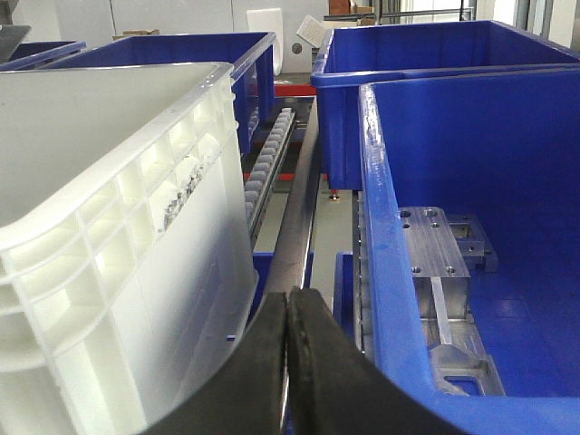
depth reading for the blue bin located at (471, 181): 59.8 centimetres
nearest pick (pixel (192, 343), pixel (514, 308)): Pixel (192, 343)
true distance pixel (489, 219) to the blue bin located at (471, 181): 5.5 centimetres
